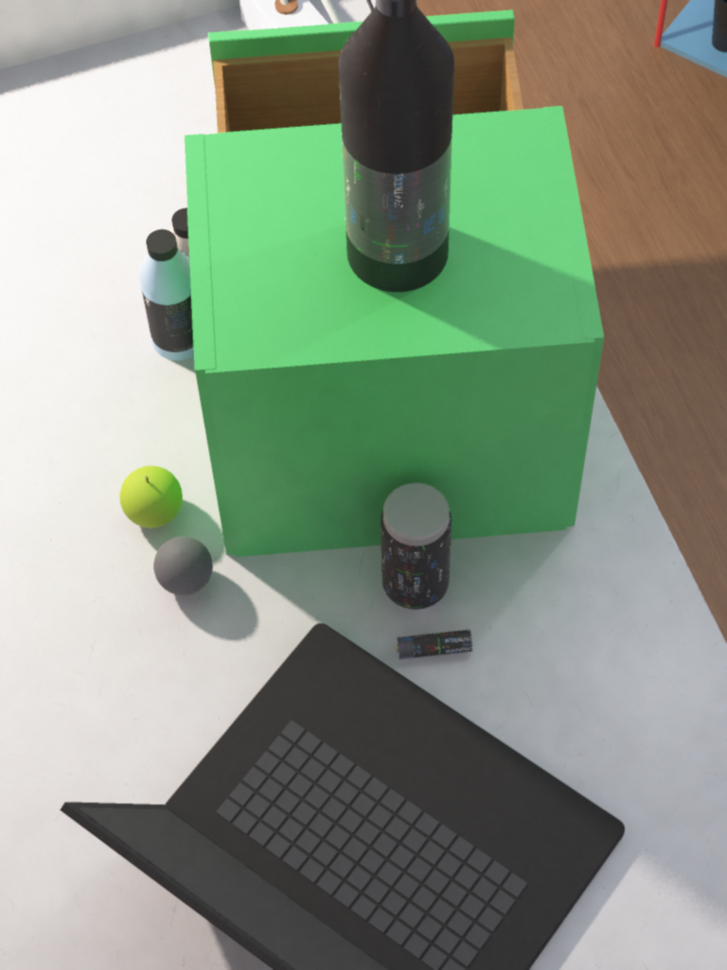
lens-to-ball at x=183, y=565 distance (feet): 5.9
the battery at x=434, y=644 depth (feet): 5.8
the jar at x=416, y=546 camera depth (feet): 5.6
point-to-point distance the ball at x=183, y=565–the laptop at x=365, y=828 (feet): 1.0
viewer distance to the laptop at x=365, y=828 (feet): 5.6
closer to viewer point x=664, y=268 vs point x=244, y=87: point x=244, y=87
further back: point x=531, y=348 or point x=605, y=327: point x=605, y=327
